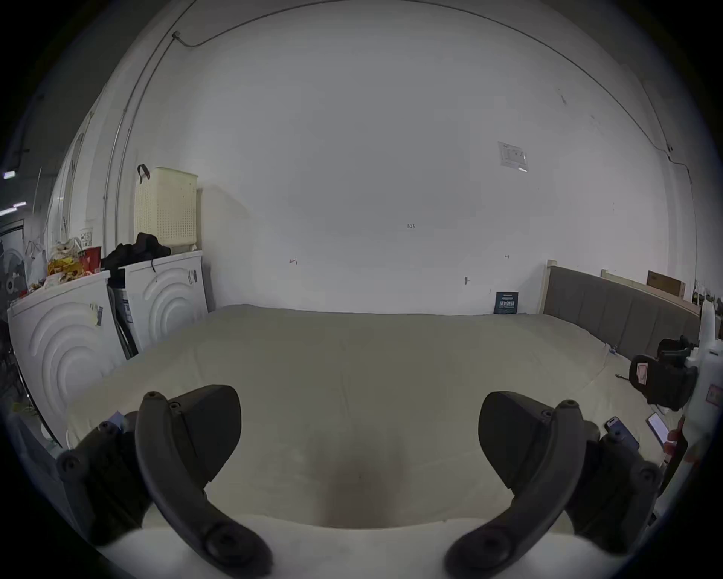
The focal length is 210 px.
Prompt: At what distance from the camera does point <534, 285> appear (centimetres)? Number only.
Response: 108.7

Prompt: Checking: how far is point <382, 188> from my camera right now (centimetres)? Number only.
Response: 103.3

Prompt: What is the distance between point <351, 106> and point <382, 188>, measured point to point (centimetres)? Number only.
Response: 54.4

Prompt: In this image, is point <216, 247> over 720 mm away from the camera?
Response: yes

